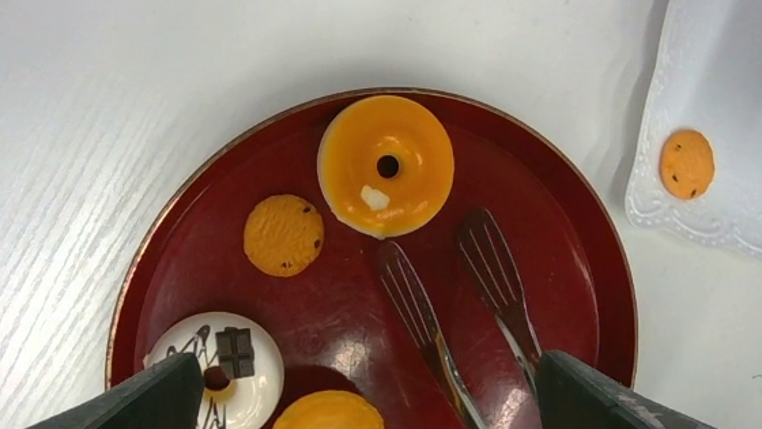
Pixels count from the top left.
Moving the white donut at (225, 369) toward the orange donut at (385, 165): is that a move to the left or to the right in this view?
right

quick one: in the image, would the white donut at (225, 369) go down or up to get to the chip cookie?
up

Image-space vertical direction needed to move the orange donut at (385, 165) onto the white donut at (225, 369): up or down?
down

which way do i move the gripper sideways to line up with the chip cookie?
left

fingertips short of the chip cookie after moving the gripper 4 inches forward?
yes

